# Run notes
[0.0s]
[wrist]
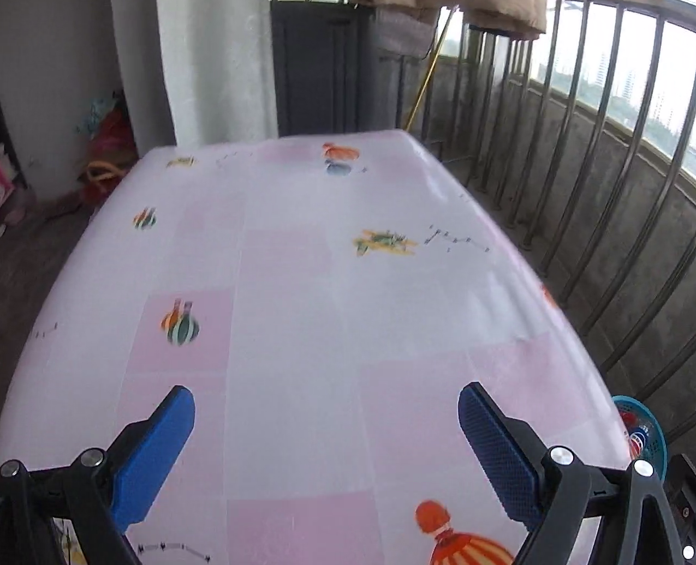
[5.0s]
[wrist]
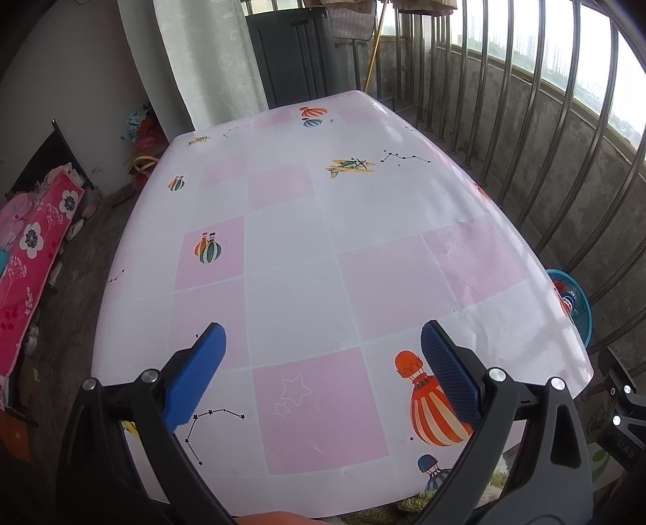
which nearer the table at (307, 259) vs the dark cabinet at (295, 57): table
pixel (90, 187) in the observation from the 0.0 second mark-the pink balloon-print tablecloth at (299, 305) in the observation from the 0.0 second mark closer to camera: pink balloon-print tablecloth at (299, 305) in the observation from the 0.0 second mark
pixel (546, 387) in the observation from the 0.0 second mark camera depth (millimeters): 233
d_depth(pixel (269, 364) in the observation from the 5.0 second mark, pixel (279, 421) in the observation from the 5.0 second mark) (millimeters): 31
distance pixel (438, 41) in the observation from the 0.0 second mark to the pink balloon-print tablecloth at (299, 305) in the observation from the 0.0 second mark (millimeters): 1454
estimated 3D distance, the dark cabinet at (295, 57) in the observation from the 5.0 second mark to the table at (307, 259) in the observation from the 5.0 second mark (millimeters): 983
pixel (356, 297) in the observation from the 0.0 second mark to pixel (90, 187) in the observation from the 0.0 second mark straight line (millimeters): 1317
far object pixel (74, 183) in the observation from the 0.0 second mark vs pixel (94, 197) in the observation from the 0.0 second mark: pixel (74, 183) in the observation from the 0.0 second mark
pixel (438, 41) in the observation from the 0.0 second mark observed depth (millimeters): 1154
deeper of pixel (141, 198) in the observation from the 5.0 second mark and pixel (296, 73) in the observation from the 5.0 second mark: pixel (296, 73) in the observation from the 5.0 second mark
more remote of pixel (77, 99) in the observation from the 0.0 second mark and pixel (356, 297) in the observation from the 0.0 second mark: pixel (77, 99) in the observation from the 0.0 second mark
